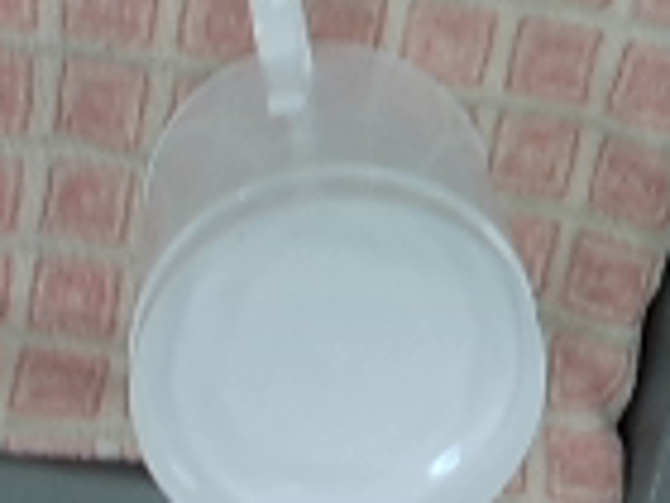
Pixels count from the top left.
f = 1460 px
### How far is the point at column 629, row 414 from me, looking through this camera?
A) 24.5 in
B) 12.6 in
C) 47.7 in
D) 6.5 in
B)

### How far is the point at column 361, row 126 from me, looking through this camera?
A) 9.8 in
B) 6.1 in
A)

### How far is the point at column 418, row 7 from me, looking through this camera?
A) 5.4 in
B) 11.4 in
B)

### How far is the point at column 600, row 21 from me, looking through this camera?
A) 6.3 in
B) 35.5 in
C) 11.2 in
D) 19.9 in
C)

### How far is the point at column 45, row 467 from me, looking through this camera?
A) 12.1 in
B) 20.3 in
A)

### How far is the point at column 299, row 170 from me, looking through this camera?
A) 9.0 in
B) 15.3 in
A)

